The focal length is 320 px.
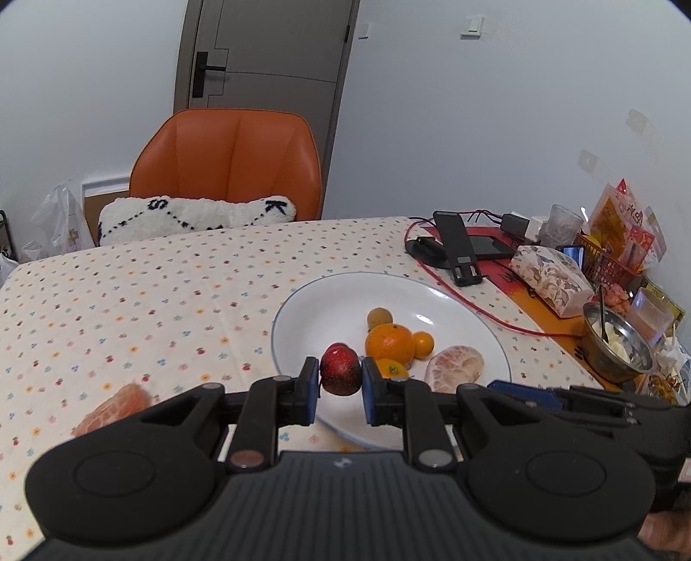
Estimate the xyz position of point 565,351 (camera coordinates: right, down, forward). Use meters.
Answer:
(0.290, 0.081, 0.340)

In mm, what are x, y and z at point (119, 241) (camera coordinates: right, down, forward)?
(-486, -106, 576)

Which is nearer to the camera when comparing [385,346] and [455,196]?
[385,346]

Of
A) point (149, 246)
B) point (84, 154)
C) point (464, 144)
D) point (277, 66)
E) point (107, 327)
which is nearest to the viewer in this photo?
point (107, 327)

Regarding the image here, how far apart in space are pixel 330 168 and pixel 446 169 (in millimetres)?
886

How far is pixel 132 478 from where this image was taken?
1.77 inches

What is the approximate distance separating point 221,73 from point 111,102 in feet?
1.829

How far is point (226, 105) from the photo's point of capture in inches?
52.31

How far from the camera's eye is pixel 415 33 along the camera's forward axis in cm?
102.4

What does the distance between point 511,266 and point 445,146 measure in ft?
2.487

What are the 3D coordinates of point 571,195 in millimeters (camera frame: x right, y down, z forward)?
(640, -264, 706)

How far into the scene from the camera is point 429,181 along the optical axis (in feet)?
3.875

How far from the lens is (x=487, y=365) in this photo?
271 millimetres

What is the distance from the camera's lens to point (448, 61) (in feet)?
3.091

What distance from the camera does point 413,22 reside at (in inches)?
39.78

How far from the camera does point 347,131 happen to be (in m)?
1.585

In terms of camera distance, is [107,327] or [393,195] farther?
[393,195]

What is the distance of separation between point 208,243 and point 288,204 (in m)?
0.296

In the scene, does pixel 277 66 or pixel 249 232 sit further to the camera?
pixel 277 66

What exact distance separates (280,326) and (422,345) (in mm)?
127

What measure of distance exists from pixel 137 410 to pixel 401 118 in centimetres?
139.3

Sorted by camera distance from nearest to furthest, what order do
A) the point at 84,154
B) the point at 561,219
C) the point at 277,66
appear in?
the point at 561,219 → the point at 84,154 → the point at 277,66

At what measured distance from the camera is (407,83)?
3.777ft
